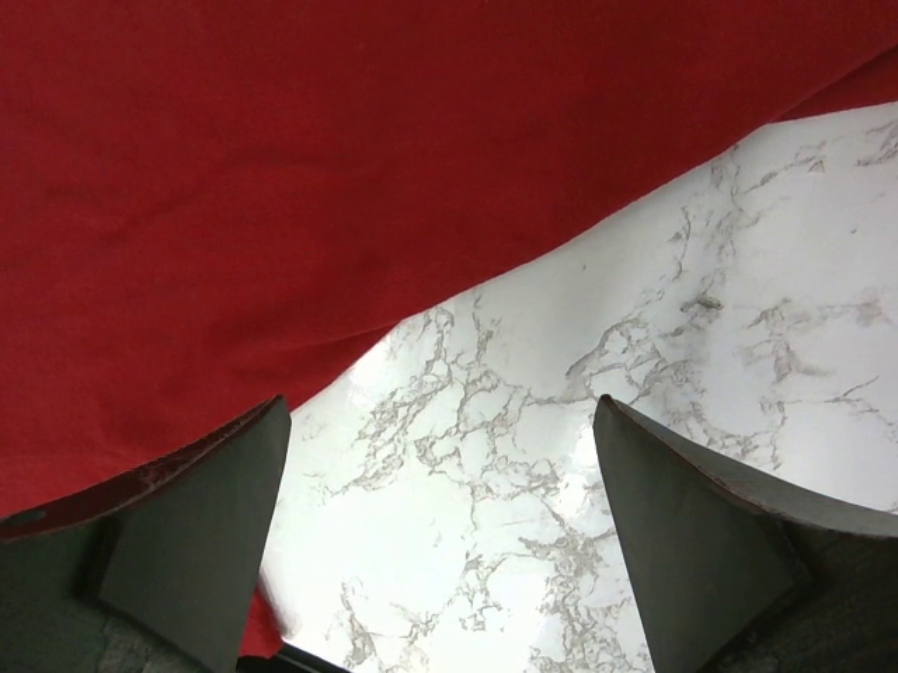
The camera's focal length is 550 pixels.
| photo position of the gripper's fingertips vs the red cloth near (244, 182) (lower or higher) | Lower |
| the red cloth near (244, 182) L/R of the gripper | Left |
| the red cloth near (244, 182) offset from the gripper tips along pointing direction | 10.5 cm |
